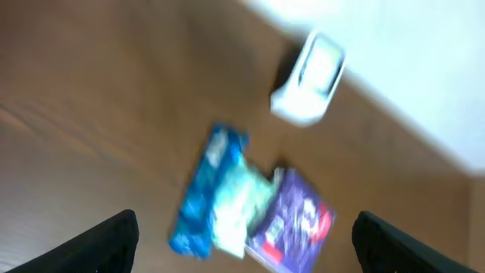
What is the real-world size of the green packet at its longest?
12.7 cm
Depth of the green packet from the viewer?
36.6 cm
